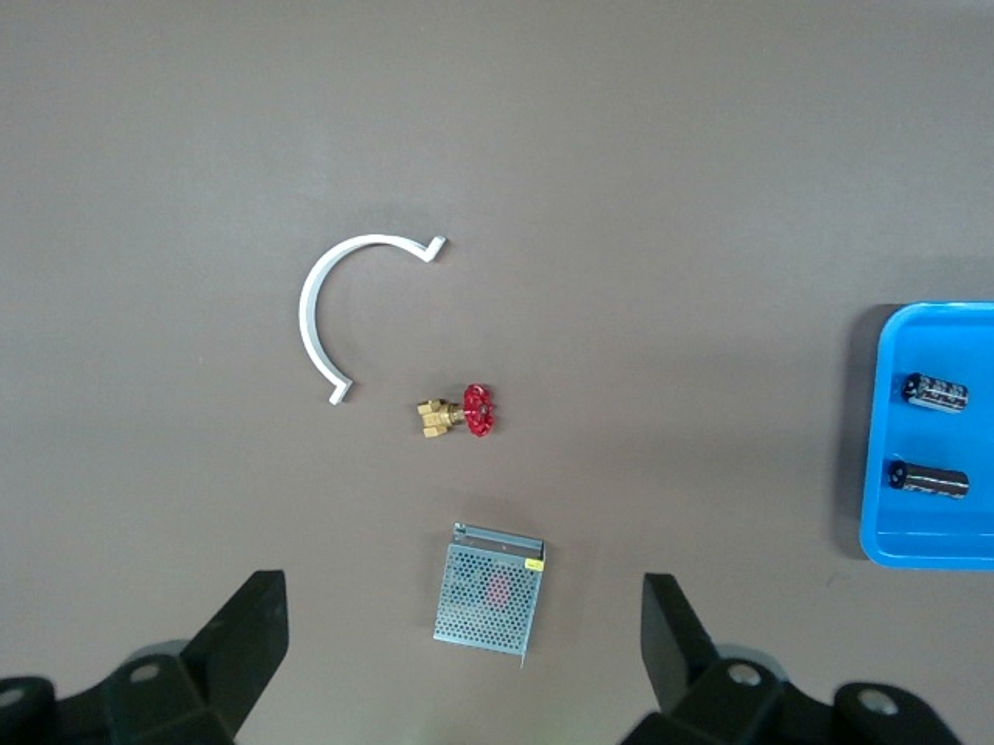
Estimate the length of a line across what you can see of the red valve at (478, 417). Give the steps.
True size ≈ 5.0 cm
Edge pixels: (478, 385), (478, 436)
Apparent size = 436 - 385 = 51 px
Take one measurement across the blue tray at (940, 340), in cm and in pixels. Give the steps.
True size ≈ 26.3 cm
Edge pixels: (927, 303), (927, 567)
Apparent size = 567 - 303 = 264 px
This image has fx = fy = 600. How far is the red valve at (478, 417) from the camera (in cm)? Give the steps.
Distance from the camera = focal length × true size / apparent size = 600 × 5.0 / 51 = 58.8 cm
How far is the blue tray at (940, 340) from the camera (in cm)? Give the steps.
Distance from the camera = focal length × true size / apparent size = 600 × 26.3 / 264 = 59.8 cm
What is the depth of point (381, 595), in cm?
66.6
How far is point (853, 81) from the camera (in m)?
0.556
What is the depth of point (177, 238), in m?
0.616
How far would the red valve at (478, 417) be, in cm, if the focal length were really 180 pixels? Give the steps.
Distance from the camera = focal length × true size / apparent size = 180 × 5.0 / 51 = 17.6 cm
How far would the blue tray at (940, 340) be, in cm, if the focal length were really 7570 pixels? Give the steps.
Distance from the camera = focal length × true size / apparent size = 7570 × 26.3 / 264 = 754.1 cm
